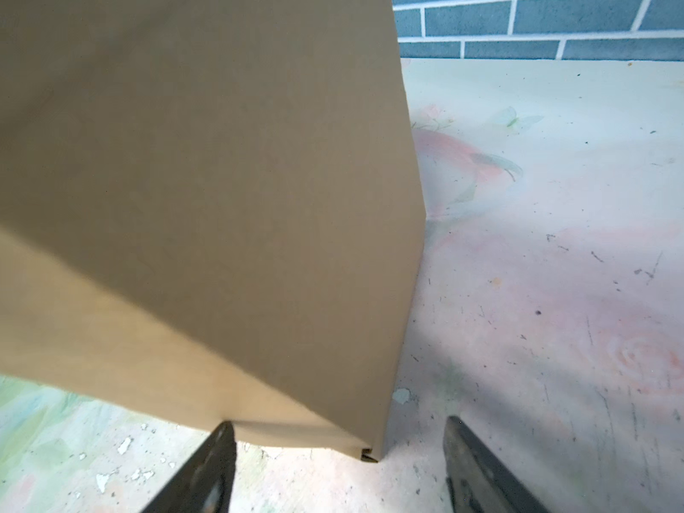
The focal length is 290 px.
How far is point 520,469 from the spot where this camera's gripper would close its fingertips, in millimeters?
131

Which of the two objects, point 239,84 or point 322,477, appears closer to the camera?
point 239,84

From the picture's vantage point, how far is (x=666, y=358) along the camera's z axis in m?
0.17

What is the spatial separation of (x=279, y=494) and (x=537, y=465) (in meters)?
0.15

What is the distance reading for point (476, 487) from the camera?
69 millimetres

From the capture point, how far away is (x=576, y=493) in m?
0.14

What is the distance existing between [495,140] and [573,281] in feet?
0.54

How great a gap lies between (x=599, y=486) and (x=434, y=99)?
37.9cm

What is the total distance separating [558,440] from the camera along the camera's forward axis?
0.16 meters

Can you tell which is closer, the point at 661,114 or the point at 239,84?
the point at 239,84

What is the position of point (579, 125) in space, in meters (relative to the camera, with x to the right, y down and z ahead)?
(0.229, -0.118, 0.289)

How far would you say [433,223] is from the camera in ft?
0.88

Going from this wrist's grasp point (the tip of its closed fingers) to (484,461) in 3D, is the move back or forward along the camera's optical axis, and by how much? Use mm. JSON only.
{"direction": "back", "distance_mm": 20}

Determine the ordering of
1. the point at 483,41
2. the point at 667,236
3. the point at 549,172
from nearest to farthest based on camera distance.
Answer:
the point at 667,236
the point at 549,172
the point at 483,41

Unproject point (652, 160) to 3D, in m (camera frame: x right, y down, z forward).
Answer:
(0.254, -0.074, 0.246)

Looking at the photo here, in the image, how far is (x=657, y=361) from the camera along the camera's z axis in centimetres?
16.8

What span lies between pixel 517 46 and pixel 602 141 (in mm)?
214

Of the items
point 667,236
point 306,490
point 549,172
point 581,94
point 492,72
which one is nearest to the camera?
point 306,490

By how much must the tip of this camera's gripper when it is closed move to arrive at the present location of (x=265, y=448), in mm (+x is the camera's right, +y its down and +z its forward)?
(-50, 71, 102)

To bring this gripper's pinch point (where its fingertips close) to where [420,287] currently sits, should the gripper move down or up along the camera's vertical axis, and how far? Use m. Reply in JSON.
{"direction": "up", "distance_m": 0.030}

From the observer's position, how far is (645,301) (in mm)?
188

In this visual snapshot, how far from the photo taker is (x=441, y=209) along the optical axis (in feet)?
0.90

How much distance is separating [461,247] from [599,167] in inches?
5.38

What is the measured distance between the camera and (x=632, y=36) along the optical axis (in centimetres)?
33.7

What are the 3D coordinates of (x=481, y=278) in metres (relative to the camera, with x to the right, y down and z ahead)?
(0.107, 0.016, 0.225)

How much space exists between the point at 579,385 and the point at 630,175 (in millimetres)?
178

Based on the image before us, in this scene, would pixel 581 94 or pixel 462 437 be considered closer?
pixel 462 437
